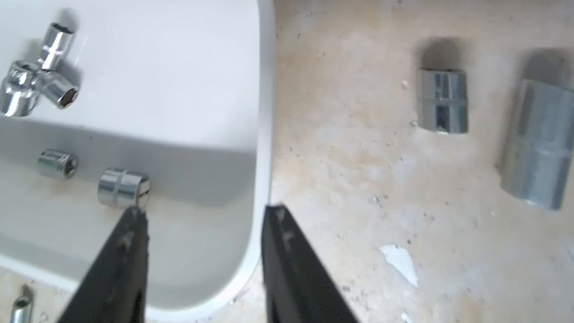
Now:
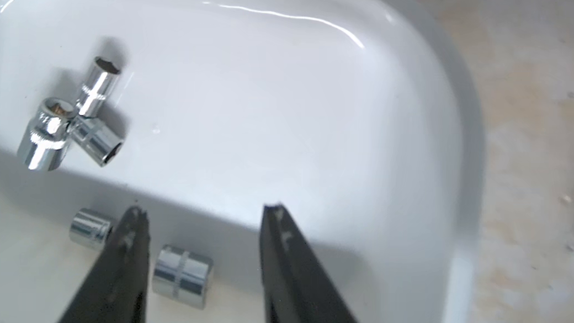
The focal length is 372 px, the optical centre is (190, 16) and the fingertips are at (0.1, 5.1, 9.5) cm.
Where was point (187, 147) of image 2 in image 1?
[126, 87]
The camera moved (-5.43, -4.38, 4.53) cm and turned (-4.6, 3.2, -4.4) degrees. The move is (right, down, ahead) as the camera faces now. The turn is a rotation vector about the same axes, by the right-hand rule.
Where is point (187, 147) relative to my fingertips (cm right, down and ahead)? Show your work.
Match in image 1: (126, 87)
Lens distortion: small
Corrected for the turn = (126, 87) rotated by (4.6, -3.2, 4.4) degrees = (101, 51)
Parallax in y = 51 - 147 = -96 px
Pixels from centre = 51 - 16 = 35 px
Depth = (focal length * move down - pixels from centre * move ahead) / parallax = (372 * (-4.38) - 35 * 4.53) / (-96) = (-1629.36 - 158.55) / (-96) = -1787.91 / (-96) = 18.6 cm
Right of the camera: about -0.1 cm
Down from the camera: about 6.1 cm
Offset = (right, down, depth) - fingertips = (-0.1, 6.1, 18.6) - (0.1, 5.1, 9.5) = (-0.2, 1.0, 9.1) cm
Between the fingers? no
